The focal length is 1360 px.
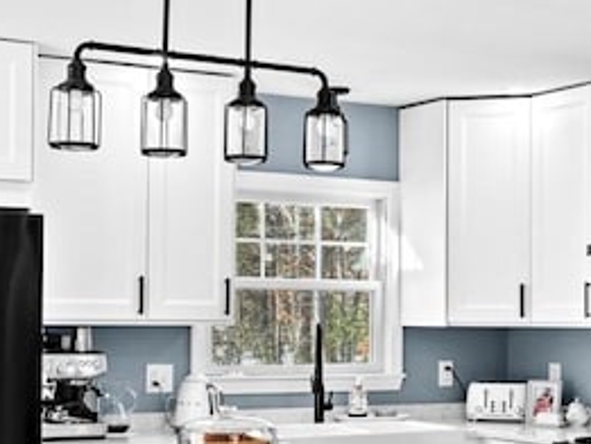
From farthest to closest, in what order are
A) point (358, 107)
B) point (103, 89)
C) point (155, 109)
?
point (358, 107) > point (103, 89) > point (155, 109)

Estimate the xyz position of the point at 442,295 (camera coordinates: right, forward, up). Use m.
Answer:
(0.68, 6.20, -0.34)

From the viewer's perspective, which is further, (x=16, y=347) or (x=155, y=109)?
(x=16, y=347)

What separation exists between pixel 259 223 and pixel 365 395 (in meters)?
0.94

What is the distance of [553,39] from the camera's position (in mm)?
4928

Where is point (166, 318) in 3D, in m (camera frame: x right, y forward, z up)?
(-0.52, 5.49, -0.39)

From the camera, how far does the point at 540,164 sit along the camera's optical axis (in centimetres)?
600

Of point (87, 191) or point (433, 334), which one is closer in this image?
point (87, 191)

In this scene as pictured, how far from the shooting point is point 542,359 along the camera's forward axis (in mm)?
6615

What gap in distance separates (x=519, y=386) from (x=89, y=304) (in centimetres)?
226

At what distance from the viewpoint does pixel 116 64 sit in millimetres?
5391

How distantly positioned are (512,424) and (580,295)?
0.90 metres

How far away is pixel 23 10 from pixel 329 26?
1.02 meters

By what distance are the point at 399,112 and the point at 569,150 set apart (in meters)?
0.98

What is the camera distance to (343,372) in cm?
640

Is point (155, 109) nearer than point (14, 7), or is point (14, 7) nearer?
point (155, 109)

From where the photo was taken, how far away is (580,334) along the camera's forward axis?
20.9 feet

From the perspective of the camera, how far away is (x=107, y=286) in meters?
5.36

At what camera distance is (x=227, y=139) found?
3.59 meters

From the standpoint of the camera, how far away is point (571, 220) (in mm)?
5842

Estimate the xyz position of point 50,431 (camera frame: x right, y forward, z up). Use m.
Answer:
(-0.94, 5.22, -0.81)

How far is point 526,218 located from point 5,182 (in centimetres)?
232

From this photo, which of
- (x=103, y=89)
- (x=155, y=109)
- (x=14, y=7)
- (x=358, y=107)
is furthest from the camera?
(x=358, y=107)
